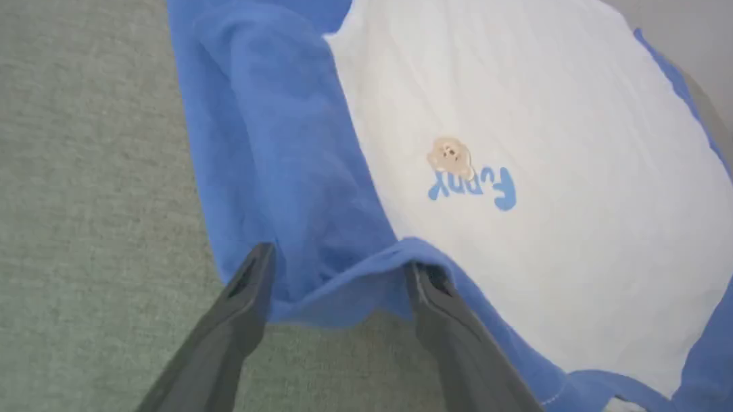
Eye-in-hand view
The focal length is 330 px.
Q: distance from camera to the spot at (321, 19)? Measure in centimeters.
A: Around 16.5 centimeters.
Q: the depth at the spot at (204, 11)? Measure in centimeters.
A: Around 13.4 centimeters.
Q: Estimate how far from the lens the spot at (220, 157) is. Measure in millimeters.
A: Around 122 millimeters.
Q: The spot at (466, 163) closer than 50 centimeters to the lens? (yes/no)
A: Yes.
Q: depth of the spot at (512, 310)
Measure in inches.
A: Around 6.8 inches.
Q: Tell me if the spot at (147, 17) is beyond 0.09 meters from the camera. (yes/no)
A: Yes.
